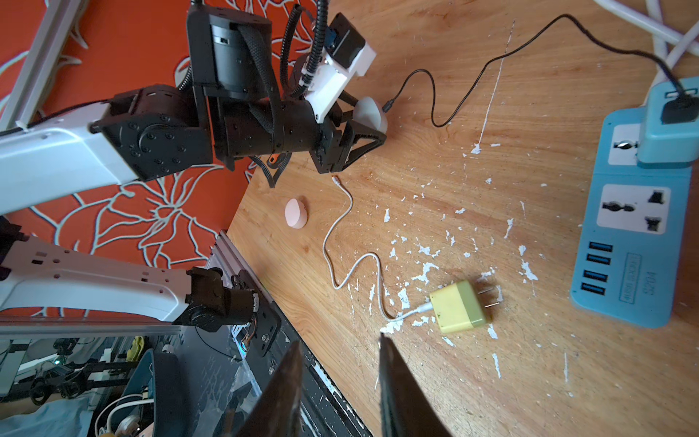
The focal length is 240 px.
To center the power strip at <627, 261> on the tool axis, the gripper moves 8 in to the right and 1 in down.
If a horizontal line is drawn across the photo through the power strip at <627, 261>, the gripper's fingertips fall below it.
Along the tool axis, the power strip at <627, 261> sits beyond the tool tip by 3 in.
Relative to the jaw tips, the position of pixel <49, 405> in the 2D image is lower.
